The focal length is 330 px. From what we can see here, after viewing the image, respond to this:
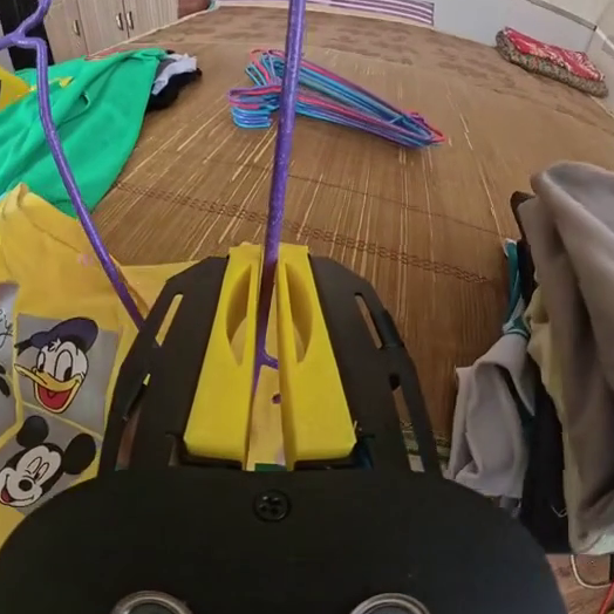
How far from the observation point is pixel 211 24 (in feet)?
4.372

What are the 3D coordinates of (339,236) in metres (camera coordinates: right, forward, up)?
(0.045, 0.441, 0.096)

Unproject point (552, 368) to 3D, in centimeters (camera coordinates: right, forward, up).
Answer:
(19.0, 21.6, -5.5)

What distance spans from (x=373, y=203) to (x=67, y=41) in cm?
311.6

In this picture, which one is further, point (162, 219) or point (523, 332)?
point (162, 219)

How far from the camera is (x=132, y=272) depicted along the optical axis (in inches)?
13.04

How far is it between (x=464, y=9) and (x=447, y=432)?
264.9cm

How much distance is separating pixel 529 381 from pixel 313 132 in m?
0.574

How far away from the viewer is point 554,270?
224 mm

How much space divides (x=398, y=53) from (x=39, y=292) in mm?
1554

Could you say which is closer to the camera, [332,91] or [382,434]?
[382,434]

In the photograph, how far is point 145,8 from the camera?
1454 mm

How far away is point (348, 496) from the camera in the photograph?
0.053 meters

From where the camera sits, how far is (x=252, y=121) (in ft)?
1.887

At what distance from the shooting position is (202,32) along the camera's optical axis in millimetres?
1202

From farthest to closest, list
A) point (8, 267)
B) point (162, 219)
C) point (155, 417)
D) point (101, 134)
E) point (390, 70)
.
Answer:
1. point (390, 70)
2. point (101, 134)
3. point (162, 219)
4. point (8, 267)
5. point (155, 417)

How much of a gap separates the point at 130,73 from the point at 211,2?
2.179 metres

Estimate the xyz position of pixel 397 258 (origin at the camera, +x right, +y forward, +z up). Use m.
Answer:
(0.123, 0.432, 0.063)

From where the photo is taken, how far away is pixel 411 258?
0.436 m

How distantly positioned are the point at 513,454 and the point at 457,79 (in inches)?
51.65

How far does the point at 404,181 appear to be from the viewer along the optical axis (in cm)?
54.3

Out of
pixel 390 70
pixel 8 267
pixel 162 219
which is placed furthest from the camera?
pixel 390 70

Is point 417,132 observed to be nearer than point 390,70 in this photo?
Yes
